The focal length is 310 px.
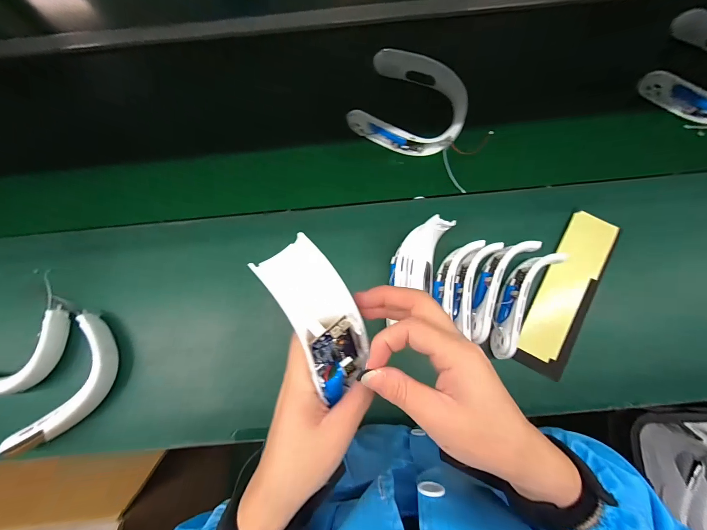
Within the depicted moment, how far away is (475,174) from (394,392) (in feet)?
2.418

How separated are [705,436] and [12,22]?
258.3cm

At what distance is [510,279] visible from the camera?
1.739ft

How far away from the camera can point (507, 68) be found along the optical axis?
2.376ft

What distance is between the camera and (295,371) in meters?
0.216

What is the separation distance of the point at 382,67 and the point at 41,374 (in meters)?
0.829

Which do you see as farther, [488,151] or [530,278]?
[488,151]

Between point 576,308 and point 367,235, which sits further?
point 367,235

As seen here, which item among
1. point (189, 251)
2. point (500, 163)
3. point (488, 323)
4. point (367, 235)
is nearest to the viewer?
point (488, 323)

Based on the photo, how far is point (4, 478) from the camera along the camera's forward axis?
1.589 feet

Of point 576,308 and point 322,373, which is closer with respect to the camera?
point 322,373

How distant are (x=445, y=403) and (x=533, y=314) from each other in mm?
496

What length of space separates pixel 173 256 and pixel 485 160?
76.0 centimetres

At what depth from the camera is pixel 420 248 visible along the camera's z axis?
0.521 meters

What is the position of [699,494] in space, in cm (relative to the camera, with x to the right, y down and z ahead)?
(86.1, 57.0, 76.5)

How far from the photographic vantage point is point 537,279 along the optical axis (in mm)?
529

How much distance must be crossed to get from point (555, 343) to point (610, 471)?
35.6 cm

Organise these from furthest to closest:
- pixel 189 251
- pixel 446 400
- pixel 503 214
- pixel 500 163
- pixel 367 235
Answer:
pixel 367 235
pixel 500 163
pixel 189 251
pixel 503 214
pixel 446 400

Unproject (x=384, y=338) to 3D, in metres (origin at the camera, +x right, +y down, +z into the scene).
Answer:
(0.020, 0.047, 0.196)

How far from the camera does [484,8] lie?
70.1 cm

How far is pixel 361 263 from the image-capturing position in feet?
3.065

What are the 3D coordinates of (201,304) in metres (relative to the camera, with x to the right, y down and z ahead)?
(-0.344, 0.089, 0.697)

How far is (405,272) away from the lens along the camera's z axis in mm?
514
